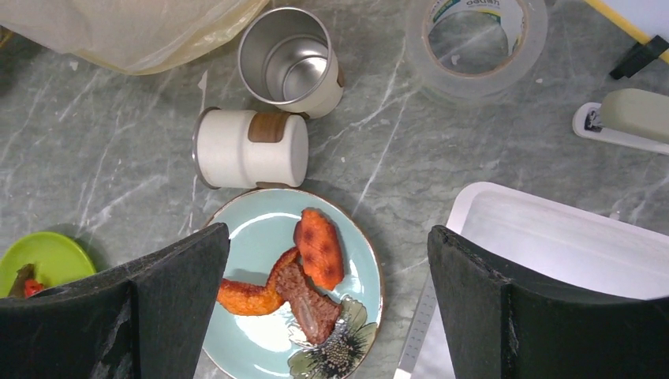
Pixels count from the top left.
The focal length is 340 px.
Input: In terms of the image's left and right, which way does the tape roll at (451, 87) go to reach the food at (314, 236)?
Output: Left
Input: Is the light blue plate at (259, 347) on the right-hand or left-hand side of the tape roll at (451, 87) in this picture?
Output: Left
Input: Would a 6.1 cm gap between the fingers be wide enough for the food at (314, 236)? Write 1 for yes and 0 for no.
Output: 1
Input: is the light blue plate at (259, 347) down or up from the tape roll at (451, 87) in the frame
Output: Down
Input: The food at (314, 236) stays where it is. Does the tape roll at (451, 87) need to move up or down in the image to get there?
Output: Down
